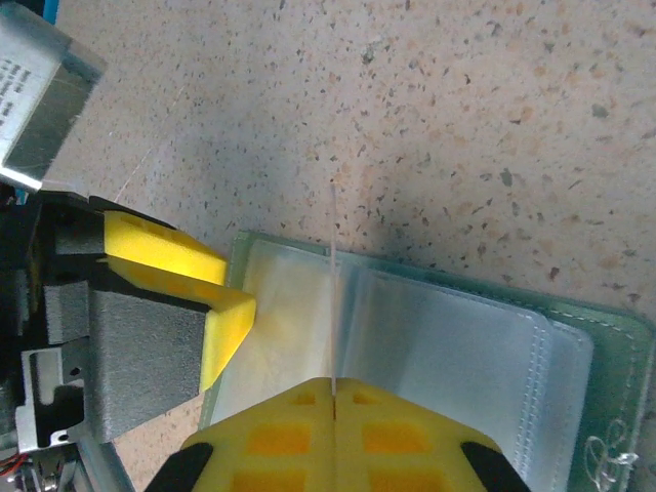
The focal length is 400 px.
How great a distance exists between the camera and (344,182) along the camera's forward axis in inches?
6.05

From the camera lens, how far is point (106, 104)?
322 millimetres

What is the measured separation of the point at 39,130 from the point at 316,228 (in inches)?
3.71

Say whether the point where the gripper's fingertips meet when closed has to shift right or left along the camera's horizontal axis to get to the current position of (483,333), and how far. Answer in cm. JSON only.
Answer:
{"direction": "right", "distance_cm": 4.3}

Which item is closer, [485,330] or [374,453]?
[374,453]

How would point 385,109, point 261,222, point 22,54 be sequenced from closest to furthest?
point 22,54 < point 385,109 < point 261,222

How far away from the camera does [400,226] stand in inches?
5.37

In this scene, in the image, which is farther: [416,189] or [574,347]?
[416,189]

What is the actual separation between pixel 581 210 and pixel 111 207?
177mm

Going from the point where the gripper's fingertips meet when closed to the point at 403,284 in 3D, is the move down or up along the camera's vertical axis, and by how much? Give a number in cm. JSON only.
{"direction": "up", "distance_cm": 2.3}

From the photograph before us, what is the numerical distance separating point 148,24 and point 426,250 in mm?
268

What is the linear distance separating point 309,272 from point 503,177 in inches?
3.22

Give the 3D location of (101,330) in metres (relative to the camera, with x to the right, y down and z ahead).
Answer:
(-0.067, 0.024, 0.118)

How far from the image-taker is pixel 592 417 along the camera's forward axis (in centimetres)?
9.8

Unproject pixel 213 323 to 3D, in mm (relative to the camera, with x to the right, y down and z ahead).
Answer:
(-40, 25, 137)

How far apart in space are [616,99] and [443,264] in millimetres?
61

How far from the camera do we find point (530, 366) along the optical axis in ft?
0.353

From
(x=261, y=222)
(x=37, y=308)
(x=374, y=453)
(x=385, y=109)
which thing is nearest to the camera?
(x=374, y=453)

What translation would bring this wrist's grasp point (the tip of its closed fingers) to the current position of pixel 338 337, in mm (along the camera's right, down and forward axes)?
(2, -2, 58)

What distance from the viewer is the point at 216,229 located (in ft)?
0.684

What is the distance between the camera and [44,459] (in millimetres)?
348

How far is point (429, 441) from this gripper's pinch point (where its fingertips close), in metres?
0.032

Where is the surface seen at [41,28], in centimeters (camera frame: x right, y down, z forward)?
(-7.2, -5.6, 10.0)

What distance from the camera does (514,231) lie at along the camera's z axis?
11.2cm

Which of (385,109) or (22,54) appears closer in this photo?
(22,54)

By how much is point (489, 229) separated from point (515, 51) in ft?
0.169

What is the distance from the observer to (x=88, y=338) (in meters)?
0.122
